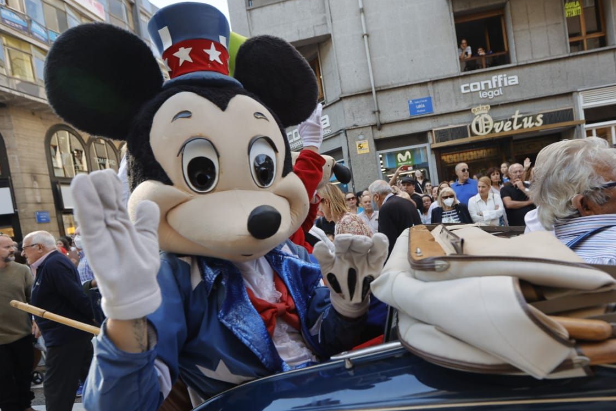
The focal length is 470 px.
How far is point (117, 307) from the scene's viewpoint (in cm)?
110

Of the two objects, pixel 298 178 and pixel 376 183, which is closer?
pixel 298 178

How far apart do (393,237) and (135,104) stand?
3327 mm

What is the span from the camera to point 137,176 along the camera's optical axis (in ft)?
5.55

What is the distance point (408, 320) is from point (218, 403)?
1.97 feet

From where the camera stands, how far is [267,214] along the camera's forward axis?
59.5 inches

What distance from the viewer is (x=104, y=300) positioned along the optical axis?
1123mm

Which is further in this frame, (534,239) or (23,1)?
(23,1)

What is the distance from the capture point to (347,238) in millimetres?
1436

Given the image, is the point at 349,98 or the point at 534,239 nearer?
the point at 534,239

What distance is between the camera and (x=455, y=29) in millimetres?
13215

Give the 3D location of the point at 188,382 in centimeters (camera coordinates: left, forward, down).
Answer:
(41, 160, 61)

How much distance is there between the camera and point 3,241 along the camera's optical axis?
14.5 ft

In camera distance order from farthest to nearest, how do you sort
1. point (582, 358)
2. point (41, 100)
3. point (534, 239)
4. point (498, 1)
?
point (41, 100)
point (498, 1)
point (534, 239)
point (582, 358)

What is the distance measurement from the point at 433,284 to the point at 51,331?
3.69m

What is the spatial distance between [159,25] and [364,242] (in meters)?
1.16

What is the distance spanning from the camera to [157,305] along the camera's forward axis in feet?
3.75

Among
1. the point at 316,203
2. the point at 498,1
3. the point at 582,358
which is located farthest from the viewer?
the point at 498,1

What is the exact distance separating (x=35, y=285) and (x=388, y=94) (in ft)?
36.1

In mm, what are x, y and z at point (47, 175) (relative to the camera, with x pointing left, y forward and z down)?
(9763, 18205, -1083)

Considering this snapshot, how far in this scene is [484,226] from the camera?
1.85 meters

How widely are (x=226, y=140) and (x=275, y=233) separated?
0.35 metres

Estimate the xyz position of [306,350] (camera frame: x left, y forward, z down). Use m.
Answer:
(0.01, 1.68, 0.53)
